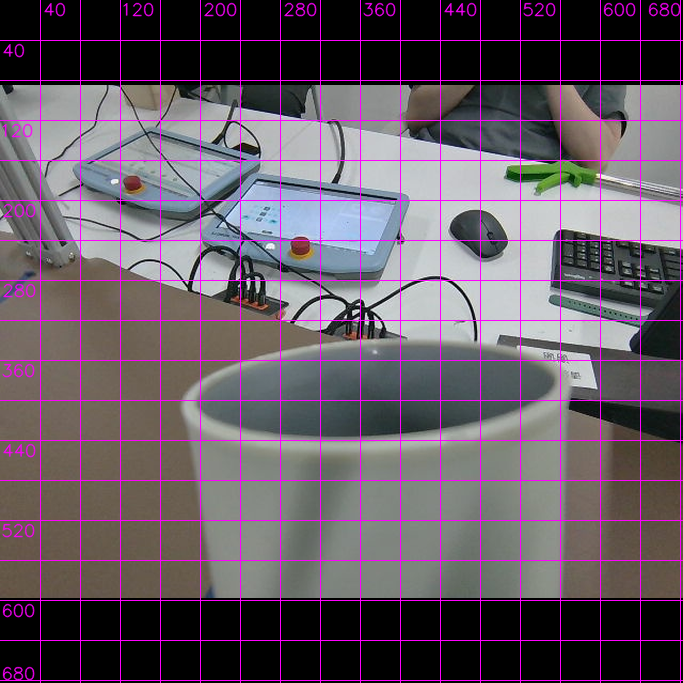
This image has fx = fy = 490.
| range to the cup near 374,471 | 8 cm |
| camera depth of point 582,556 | 37 cm |
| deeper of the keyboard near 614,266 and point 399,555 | the keyboard near 614,266 |
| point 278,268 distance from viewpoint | 74 cm |
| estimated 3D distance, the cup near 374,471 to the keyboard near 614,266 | 78 cm |
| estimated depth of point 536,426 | 9 cm |
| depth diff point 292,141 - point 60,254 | 48 cm |
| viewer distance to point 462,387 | 14 cm |
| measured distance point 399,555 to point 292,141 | 108 cm |
